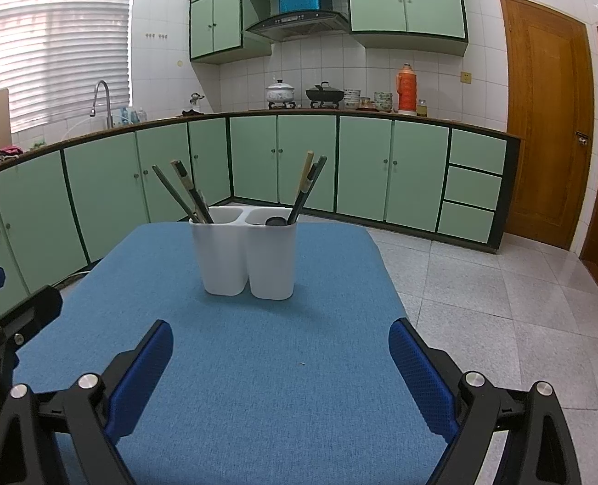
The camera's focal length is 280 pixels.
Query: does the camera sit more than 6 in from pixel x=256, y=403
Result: yes
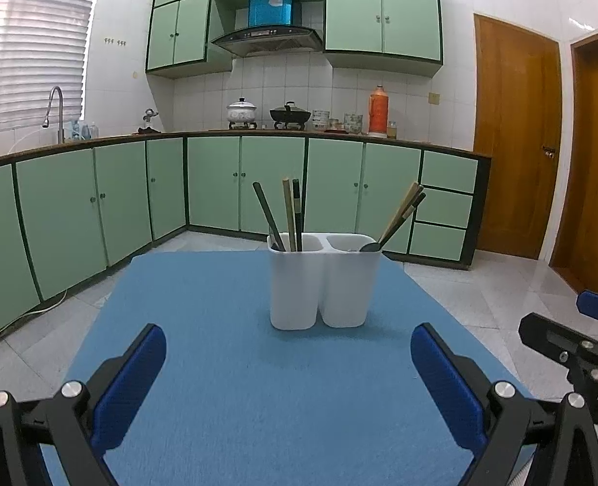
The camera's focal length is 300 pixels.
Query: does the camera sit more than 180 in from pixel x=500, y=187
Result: no
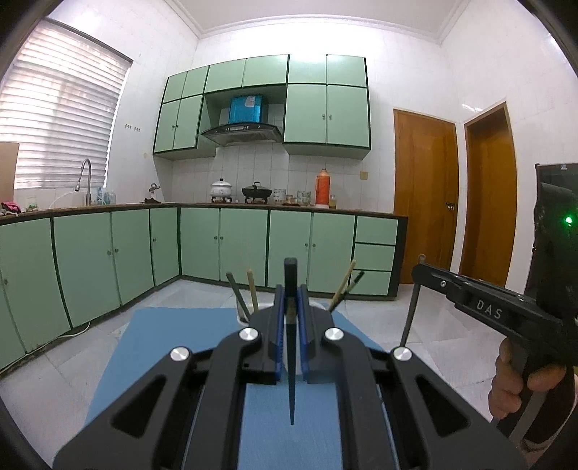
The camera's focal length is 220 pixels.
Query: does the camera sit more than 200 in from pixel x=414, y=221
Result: no
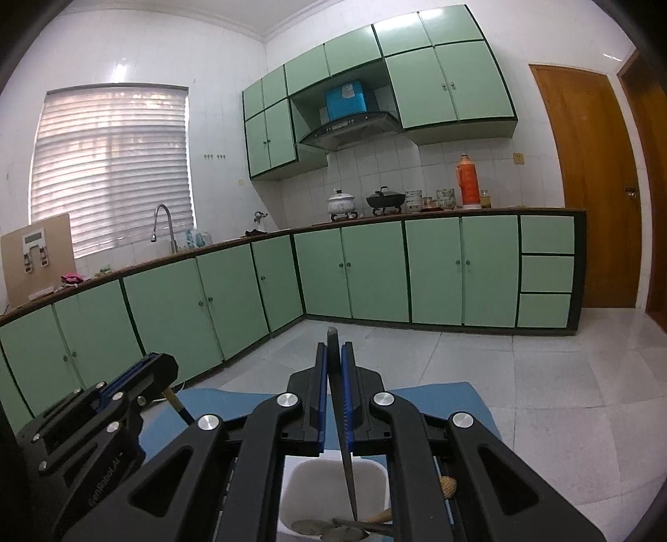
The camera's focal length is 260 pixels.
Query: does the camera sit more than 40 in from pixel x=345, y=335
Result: yes
